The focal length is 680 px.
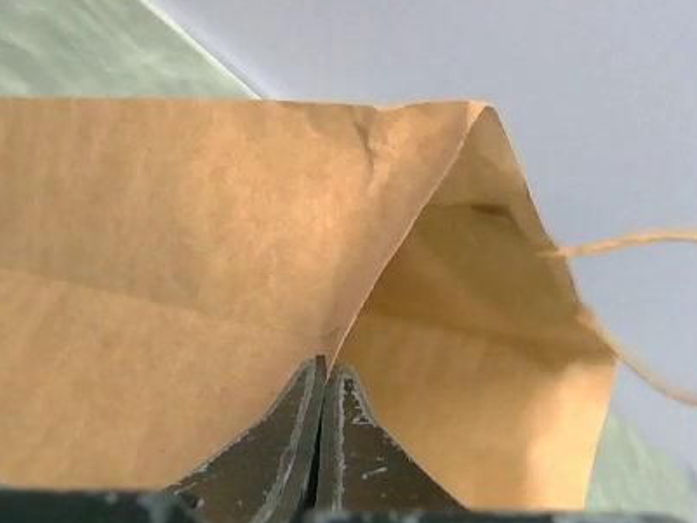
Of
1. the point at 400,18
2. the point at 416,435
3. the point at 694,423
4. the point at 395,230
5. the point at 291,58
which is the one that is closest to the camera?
the point at 395,230

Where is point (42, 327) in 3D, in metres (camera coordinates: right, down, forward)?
(-0.088, 0.019, 0.196)

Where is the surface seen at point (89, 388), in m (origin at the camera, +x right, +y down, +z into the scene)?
(-0.069, 0.034, 0.181)

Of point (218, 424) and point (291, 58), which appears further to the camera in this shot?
point (291, 58)

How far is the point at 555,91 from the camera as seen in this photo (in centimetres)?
60.5

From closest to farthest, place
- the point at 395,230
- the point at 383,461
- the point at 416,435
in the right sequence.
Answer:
the point at 383,461 → the point at 395,230 → the point at 416,435

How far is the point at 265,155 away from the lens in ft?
0.578

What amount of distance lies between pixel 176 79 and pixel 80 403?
55.7 centimetres

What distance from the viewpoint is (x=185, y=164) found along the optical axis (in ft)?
0.610

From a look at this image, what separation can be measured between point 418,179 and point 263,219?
0.134 feet

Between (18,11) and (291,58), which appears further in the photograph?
(291,58)

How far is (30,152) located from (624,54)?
1.600 feet

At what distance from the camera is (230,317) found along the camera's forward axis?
173 millimetres

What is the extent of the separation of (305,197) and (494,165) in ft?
0.157

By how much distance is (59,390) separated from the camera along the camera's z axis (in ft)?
0.605

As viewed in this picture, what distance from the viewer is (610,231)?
0.712 metres

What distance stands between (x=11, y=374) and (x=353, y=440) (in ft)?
0.454

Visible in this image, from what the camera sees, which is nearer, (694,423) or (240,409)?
(240,409)

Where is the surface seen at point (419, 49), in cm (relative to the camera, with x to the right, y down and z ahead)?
(6.5, -19.2, 62.5)

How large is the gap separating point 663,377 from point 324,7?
62.9cm

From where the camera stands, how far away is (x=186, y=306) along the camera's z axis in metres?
0.180

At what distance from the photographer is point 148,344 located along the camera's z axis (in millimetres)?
179

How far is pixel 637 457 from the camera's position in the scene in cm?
97.3
